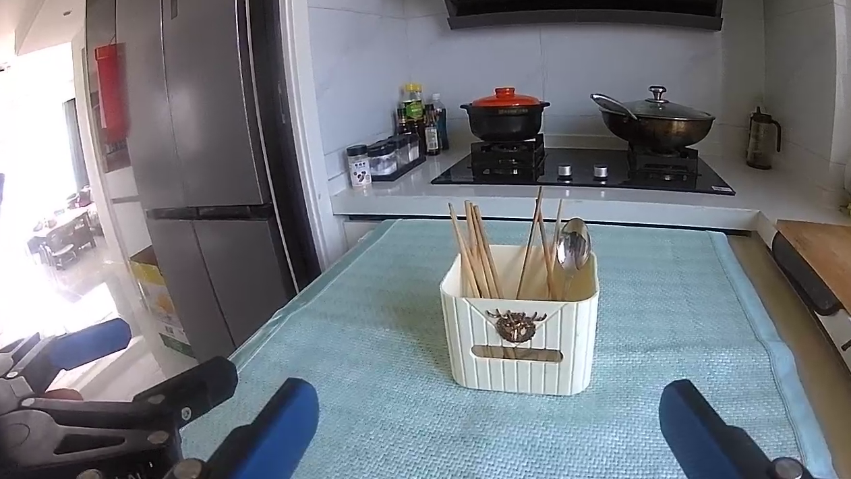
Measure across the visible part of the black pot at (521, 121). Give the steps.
True span ≈ 19.9 cm
Opposite edges: (469, 123), (540, 121)
Span in the image = √((540 - 469)² + (123 - 121)²) = 71 px
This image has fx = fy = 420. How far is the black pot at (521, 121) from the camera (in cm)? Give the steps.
Depth = focal length · true span / span in the image = 420 · 19.9 / 71 = 117.7 cm
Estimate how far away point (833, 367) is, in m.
0.399
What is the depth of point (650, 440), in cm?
36.9
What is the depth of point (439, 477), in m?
0.353
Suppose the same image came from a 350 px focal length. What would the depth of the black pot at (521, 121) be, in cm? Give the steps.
Depth = focal length · true span / span in the image = 350 · 19.9 / 71 = 98.1 cm
